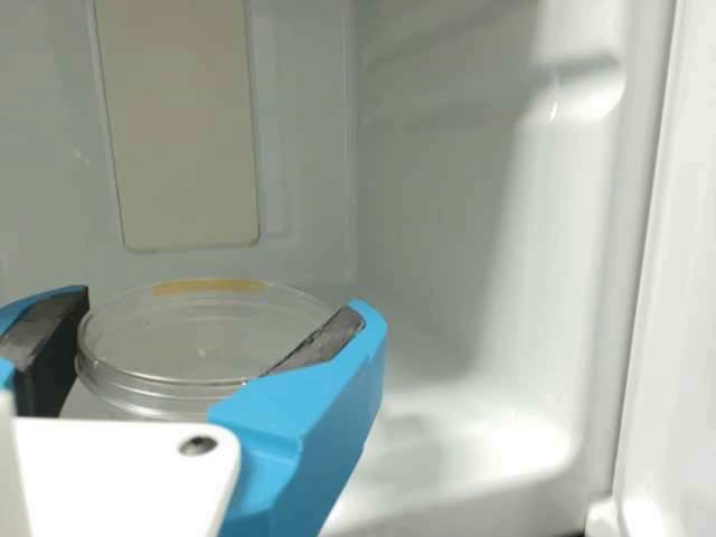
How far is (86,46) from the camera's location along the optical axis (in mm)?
343

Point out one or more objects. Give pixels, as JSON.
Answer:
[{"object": "clear round petri dish", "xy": [169, 350]}]

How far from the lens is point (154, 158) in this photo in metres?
0.369

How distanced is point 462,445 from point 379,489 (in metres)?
0.041

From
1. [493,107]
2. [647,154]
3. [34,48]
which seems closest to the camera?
[647,154]

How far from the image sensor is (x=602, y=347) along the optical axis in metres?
0.179

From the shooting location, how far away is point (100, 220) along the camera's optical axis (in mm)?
371

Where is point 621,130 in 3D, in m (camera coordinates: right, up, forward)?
(0.084, 0.044, 0.161)

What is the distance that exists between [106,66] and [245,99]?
9.4 cm

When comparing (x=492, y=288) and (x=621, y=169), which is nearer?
(x=621, y=169)

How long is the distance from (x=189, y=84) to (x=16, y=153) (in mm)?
127

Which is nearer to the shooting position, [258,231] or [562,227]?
[562,227]

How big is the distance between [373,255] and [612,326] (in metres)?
0.227

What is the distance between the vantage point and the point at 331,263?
0.414 m

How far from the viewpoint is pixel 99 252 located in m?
0.375

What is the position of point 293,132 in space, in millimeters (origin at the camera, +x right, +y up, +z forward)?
(-48, 102, 381)

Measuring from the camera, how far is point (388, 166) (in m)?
0.346

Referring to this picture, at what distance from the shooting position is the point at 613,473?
0.194m
